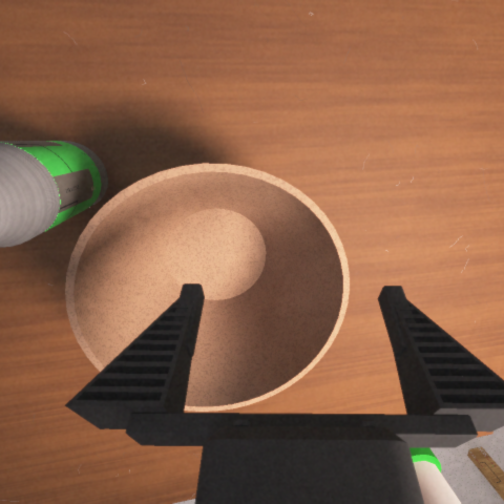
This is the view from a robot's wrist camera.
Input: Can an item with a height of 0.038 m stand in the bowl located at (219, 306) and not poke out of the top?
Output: yes
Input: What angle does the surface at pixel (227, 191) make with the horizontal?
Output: approx. 64°
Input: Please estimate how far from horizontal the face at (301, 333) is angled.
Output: approx. 70°
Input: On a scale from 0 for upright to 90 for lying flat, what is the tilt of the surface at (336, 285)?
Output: approx. 13°
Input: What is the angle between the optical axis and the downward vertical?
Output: approx. 21°
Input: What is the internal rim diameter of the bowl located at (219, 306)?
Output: approx. 0.152 m
